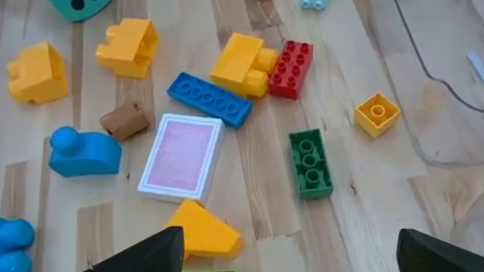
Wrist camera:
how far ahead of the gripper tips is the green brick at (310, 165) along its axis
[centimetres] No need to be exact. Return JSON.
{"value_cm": 23}
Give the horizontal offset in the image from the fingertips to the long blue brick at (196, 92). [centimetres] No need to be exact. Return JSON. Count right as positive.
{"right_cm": -8}
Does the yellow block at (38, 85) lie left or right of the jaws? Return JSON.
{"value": "left"}
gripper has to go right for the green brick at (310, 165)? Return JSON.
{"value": true}
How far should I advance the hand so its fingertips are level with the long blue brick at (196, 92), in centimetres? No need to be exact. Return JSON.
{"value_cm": 31}
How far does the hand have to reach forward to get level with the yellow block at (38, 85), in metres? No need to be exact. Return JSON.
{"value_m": 0.32}
